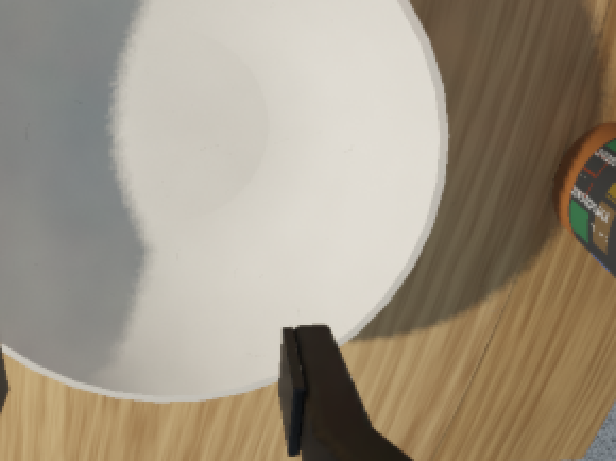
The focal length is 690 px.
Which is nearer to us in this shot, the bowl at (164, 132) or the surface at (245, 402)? The bowl at (164, 132).
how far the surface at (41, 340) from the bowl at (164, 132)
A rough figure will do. 3 inches.
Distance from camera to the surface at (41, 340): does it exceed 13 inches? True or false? False.
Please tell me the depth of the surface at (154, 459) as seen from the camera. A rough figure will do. 12 inches.
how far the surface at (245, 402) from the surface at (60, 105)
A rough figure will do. 6 inches.
